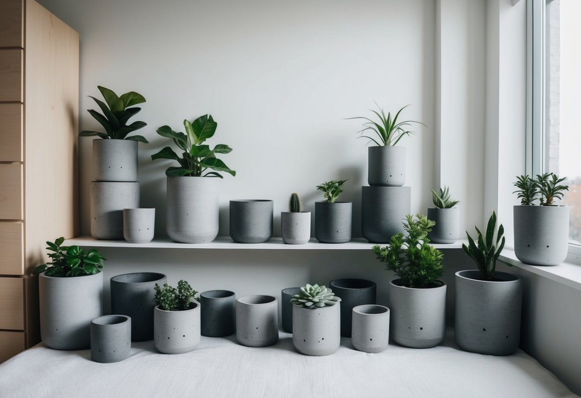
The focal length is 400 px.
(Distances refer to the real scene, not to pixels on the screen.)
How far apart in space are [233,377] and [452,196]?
1.18 meters

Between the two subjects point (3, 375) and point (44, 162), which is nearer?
point (3, 375)

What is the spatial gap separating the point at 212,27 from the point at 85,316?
4.35 ft

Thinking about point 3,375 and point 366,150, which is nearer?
point 3,375

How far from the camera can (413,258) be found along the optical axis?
5.01 ft

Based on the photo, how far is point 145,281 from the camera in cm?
169

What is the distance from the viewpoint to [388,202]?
1649mm

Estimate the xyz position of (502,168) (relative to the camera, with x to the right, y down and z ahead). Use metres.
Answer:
(0.89, -0.13, 1.69)

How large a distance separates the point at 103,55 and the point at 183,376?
1.44 m

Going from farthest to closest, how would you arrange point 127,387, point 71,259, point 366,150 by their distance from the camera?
1. point 366,150
2. point 71,259
3. point 127,387

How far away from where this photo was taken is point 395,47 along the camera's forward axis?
1.82 m

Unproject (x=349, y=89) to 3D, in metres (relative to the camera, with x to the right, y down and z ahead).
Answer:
(0.27, -0.49, 1.82)

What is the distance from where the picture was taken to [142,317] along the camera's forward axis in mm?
1578

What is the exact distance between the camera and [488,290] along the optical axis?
1422 millimetres

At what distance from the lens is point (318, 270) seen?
1823mm

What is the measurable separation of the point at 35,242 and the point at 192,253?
61cm

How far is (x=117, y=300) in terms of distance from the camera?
1.59 metres

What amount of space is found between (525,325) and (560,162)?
2.04ft

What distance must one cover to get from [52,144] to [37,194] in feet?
0.73

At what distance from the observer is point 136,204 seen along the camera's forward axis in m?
1.75

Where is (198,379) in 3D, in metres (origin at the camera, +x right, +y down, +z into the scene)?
(-0.30, 0.58, 1.29)

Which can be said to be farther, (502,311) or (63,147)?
(63,147)

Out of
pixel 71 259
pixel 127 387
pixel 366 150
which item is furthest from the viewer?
pixel 366 150
